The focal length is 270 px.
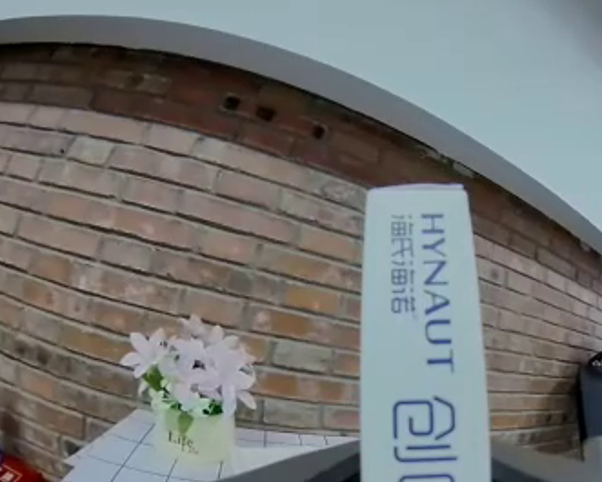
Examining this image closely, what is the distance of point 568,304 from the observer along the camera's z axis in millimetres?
601

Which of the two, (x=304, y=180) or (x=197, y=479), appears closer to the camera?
(x=197, y=479)

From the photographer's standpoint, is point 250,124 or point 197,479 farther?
point 250,124

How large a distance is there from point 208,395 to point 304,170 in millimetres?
454

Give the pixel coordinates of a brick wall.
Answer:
(97,259)

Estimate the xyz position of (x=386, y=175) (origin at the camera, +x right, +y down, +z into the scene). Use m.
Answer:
(0.187, -0.156, 0.619)

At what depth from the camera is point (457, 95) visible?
1.714 ft

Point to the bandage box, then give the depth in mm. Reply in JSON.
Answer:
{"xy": [419, 382], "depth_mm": 54}

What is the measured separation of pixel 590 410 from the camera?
397 millimetres

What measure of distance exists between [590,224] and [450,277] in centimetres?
90.0

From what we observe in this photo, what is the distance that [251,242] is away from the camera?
0.57 m

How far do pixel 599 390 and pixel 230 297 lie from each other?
111.8 centimetres

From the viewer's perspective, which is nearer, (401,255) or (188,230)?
(401,255)

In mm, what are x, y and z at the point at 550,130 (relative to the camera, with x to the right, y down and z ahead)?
(639, -359, 549)

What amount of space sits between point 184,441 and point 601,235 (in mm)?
1145

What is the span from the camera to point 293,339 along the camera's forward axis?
0.54 m

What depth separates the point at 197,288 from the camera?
0.54 meters

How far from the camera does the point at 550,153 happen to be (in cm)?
53.2

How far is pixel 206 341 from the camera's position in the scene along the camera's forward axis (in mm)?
449
